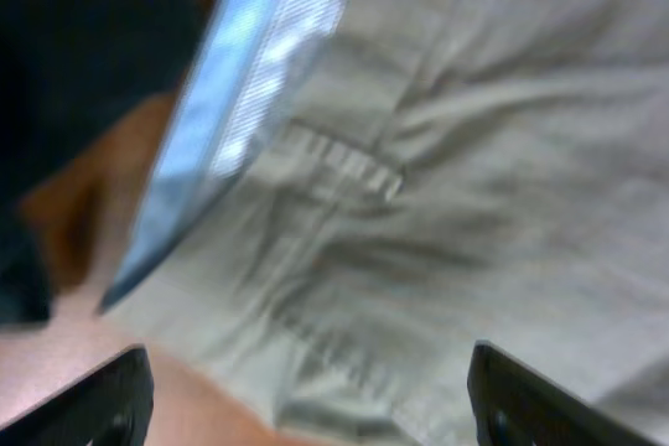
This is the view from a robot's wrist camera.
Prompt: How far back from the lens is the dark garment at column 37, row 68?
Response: 143 millimeters

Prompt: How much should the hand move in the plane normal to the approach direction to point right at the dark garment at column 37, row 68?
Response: left: 98 millimeters, up: 59 millimeters

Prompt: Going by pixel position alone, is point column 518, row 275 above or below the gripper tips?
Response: above

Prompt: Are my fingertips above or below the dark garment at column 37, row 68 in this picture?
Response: below

